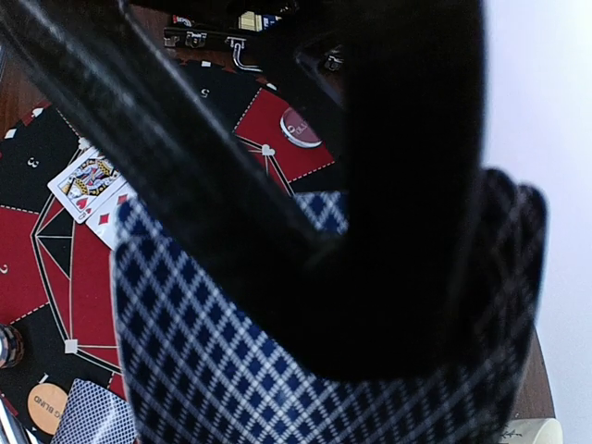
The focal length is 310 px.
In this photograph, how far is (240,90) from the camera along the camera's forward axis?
1.221ft

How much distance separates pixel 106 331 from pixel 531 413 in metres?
0.640

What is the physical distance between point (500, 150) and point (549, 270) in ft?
0.737

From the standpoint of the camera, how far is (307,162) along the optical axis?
369 millimetres

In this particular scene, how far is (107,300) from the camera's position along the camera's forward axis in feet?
0.780

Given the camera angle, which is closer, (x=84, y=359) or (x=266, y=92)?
(x=84, y=359)

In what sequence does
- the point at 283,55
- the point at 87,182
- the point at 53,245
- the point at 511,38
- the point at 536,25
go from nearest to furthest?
the point at 283,55, the point at 53,245, the point at 87,182, the point at 536,25, the point at 511,38

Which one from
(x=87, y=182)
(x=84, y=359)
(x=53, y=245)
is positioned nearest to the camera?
(x=84, y=359)

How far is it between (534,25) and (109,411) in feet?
2.372

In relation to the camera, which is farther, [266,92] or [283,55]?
[266,92]

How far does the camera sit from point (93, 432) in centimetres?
18.6

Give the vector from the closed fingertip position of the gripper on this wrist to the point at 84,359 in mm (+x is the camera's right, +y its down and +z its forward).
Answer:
(-190, 67, 119)

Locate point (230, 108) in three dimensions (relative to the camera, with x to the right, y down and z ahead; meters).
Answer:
(-0.084, -0.133, 0.357)

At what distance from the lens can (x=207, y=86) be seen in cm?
35.8

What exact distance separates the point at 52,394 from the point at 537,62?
73.2 cm

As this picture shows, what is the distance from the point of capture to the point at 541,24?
32.2 centimetres

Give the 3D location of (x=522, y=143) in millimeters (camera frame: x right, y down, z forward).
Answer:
(367, -125, 421)

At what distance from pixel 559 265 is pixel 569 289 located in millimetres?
47

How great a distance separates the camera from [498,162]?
1.537 ft

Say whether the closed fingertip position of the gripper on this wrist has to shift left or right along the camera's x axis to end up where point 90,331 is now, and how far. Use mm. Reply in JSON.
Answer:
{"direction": "left", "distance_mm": 186}

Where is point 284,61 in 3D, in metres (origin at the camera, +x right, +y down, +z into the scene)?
(-0.005, -0.048, 0.087)

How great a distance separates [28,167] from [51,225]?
2.99 inches

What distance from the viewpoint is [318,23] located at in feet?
0.262

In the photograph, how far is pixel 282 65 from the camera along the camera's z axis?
0.087 metres

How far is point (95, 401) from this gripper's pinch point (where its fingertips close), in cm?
22.8

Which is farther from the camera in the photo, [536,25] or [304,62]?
[536,25]

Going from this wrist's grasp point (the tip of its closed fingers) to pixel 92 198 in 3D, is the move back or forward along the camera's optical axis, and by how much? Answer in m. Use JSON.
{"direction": "forward", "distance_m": 0.168}
